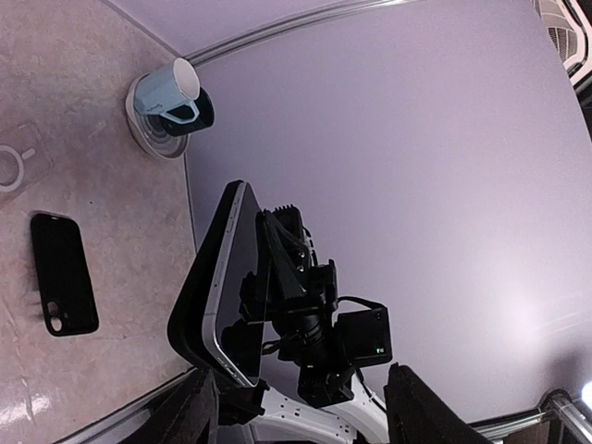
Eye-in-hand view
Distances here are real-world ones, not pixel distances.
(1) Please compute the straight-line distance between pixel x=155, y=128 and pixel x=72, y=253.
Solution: 0.321 m.
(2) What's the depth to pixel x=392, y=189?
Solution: 0.645 m.
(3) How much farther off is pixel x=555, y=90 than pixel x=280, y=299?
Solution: 0.250 m.
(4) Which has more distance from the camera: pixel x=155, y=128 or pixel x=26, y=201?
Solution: Pixel x=155, y=128.
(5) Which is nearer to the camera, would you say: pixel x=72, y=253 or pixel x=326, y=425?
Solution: Pixel x=72, y=253.
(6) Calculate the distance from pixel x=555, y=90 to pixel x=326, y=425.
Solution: 0.845 m.
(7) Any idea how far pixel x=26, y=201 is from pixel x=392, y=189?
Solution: 0.627 m.
